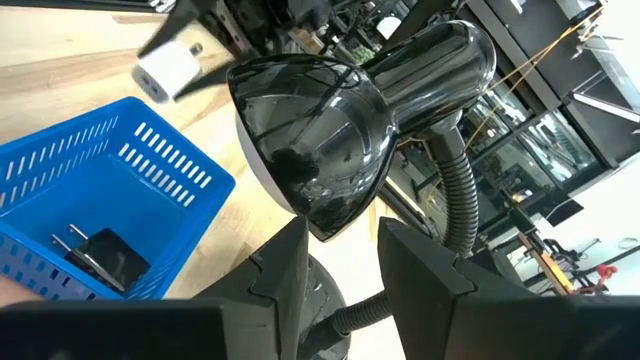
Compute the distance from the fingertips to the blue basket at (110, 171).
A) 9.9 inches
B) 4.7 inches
A)
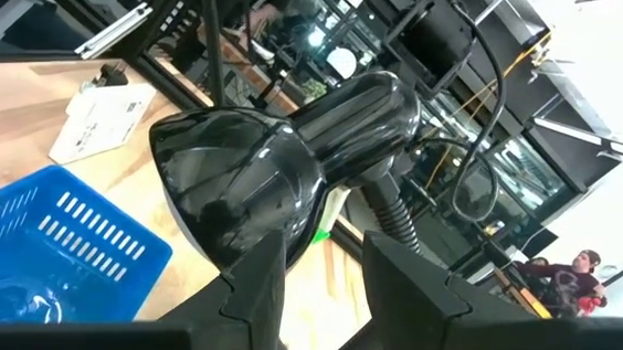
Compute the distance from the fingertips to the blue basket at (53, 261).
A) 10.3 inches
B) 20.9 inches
A)
